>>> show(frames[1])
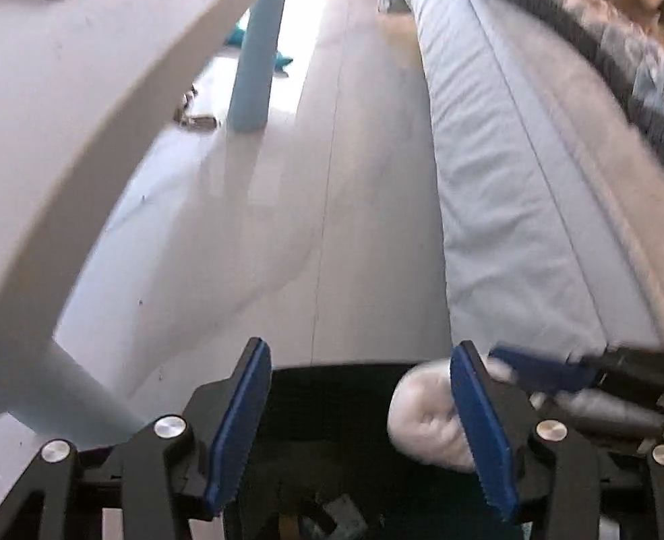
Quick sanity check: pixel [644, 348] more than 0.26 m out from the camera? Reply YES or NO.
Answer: NO.
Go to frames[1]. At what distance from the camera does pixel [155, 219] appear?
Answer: Approximately 0.651 m.
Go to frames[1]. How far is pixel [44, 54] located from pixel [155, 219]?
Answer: Just about 0.520 m.
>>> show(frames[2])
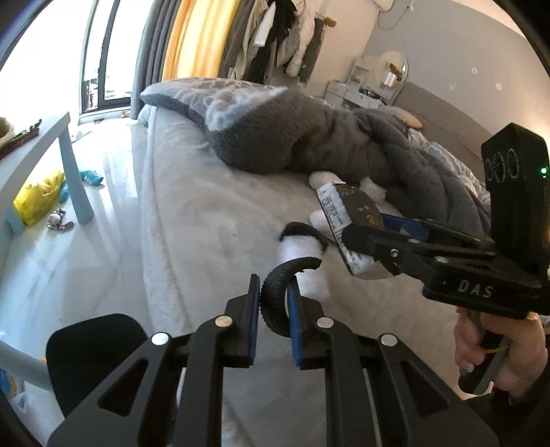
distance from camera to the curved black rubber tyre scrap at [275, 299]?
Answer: It's 0.103 m away.
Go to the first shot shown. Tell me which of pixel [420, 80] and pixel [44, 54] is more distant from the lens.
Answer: The more distant is pixel [420, 80].
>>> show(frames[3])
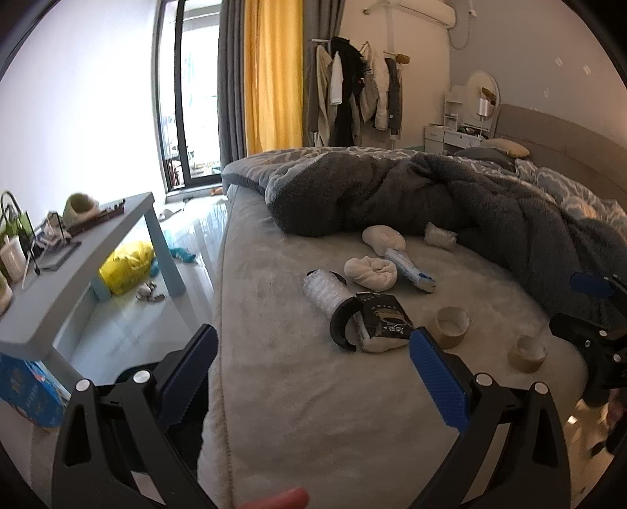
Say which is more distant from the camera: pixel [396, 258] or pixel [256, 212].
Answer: Pixel [256, 212] is further.
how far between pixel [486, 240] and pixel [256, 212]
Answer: Just about 0.493 m.
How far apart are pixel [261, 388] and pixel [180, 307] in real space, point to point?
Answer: Best guess: 0.855 m.
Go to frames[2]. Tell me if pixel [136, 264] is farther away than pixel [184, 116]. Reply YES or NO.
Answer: YES.
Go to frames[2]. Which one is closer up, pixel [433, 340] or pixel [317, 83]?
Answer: Pixel [433, 340].
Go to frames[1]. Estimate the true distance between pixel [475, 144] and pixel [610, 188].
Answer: It's about 0.223 m.
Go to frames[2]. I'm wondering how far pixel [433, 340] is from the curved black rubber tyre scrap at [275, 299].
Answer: That's roughly 0.230 m.
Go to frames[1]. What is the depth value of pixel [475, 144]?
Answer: It's roughly 0.487 m from the lens.
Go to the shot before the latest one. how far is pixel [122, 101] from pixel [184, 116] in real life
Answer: Around 1.855 m.
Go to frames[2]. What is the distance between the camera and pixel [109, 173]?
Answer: Roughly 0.846 m from the viewpoint.
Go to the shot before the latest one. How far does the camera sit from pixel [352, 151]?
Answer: 0.349 m, roughly.
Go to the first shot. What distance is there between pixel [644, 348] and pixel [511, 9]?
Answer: It's about 0.580 m.
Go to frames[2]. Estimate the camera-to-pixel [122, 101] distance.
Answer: 1.392 m, roughly.
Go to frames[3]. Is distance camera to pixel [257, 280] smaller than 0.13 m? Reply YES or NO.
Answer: NO.
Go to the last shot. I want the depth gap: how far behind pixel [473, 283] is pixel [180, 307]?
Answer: Depth difference is 0.561 m.
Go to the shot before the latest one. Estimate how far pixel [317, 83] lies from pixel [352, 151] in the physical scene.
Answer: About 2.250 m.
